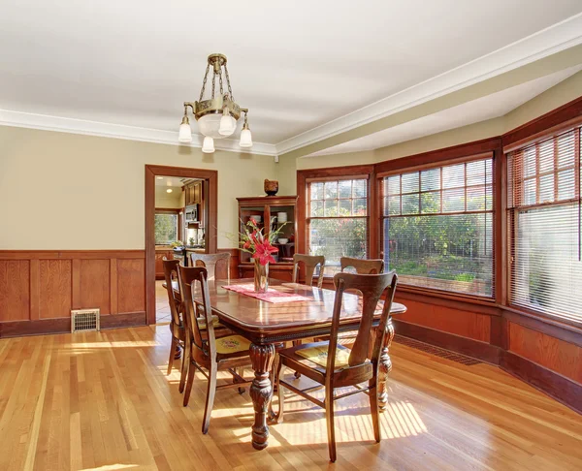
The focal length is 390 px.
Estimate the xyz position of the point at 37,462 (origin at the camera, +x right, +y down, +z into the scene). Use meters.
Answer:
(-1.33, 1.20, 2.04)

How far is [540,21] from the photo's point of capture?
253 centimetres

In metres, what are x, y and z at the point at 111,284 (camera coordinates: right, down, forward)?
(-2.36, 0.64, 5.07)

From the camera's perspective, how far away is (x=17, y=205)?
15.1 feet

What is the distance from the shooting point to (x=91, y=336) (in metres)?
4.62

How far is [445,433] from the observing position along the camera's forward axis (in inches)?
92.7

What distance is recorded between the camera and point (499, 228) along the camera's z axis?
373cm

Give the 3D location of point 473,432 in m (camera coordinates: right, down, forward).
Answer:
(1.11, 1.20, 2.36)

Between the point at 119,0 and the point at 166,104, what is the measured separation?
1.85m

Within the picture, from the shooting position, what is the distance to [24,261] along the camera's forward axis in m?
4.63

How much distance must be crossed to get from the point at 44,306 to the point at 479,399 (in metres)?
4.79

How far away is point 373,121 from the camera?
14.0 feet

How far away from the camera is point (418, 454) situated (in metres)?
2.13

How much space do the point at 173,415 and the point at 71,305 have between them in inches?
119

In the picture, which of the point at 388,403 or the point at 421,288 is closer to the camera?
the point at 388,403

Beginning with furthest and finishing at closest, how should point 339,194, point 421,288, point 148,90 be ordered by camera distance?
point 339,194, point 421,288, point 148,90

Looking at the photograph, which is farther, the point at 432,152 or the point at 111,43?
the point at 432,152

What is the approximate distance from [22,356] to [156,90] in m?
2.94

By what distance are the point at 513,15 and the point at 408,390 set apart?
8.88 ft

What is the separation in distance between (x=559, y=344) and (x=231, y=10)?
331 centimetres

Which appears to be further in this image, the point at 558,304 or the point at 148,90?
the point at 148,90

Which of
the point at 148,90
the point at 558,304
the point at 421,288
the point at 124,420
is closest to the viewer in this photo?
the point at 124,420

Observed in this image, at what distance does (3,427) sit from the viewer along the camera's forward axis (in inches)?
94.4
